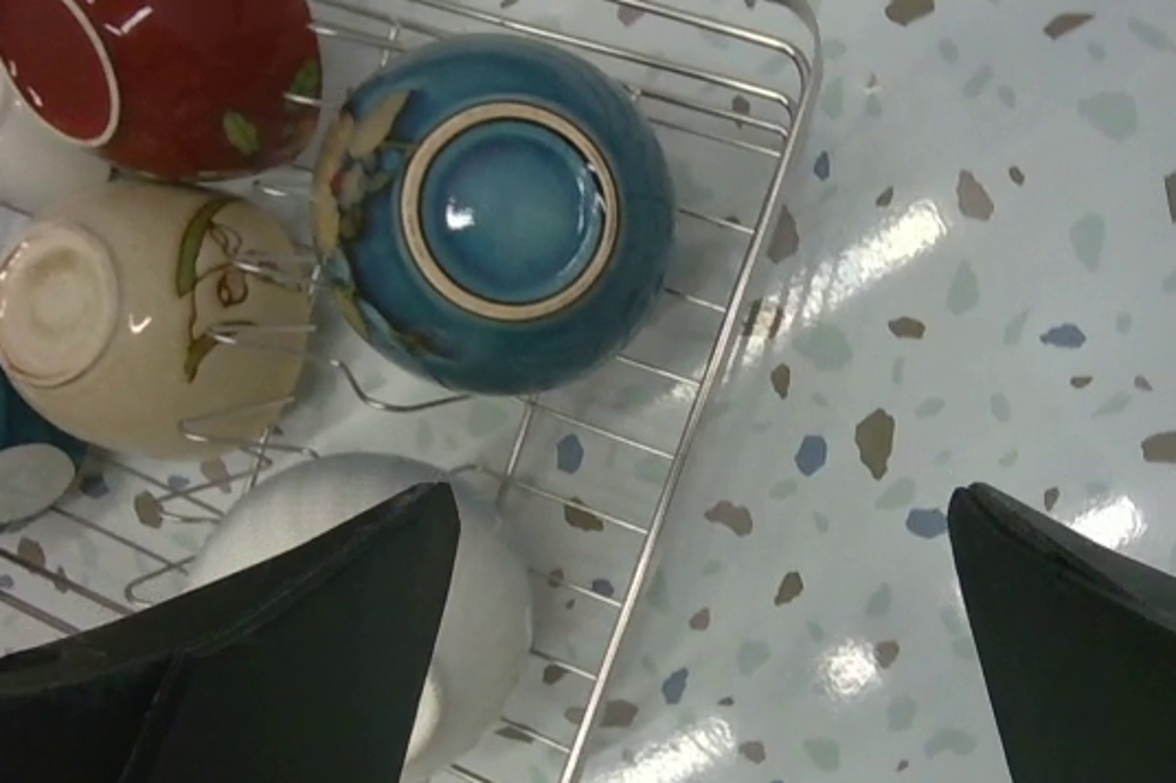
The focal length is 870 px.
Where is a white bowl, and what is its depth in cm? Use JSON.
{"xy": [485, 628], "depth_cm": 28.0}
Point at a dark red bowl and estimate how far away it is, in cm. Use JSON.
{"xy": [150, 31], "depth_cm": 27.8}
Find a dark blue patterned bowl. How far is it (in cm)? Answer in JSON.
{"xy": [496, 191], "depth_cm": 24.1}
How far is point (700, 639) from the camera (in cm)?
34.9
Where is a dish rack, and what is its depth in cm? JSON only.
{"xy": [711, 47], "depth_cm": 35.3}
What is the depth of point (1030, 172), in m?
0.33
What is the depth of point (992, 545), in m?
0.13
